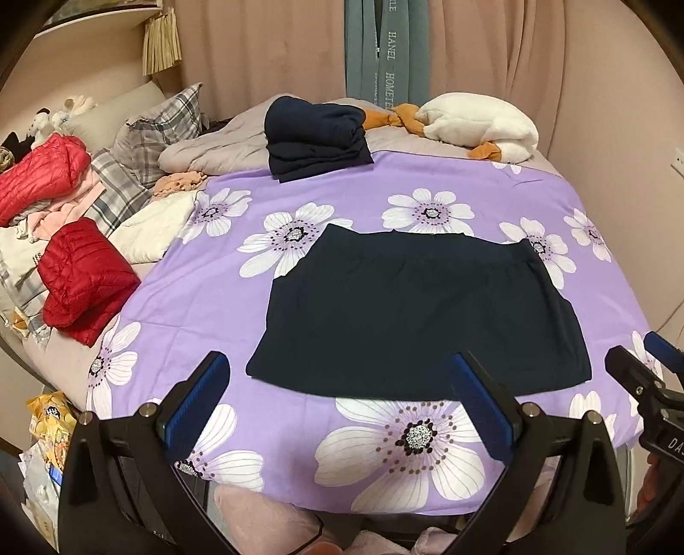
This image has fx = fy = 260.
Can you see whether the spot at pixel <386, 264> or the spot at pixel <292, 208> is farther from the camera?
A: the spot at pixel <292, 208>
B: the spot at pixel <386, 264>
Answer: A
What's nearer the camera in this picture, the spot at pixel <528, 332> or the spot at pixel <356, 257>?
A: the spot at pixel <356, 257>
B: the spot at pixel <528, 332>
Answer: B
If I drew a straight line from the spot at pixel <528, 332> to the spot at pixel <386, 264>, how long would it be?
A: 278 mm
B: 504 mm
Answer: A
Tell me the distance from the viewpoint to the spot at pixel <210, 298>.
A: 449 mm
B: 240 mm
Answer: A
How far off is the spot at pixel <261, 214> from whoever took this picture?
A: 627 mm
B: 1024 mm
Answer: A
Guess how far the spot at pixel <123, 262> is from the lens.
A: 961 mm
B: 458 mm
C: 663 mm
Answer: B
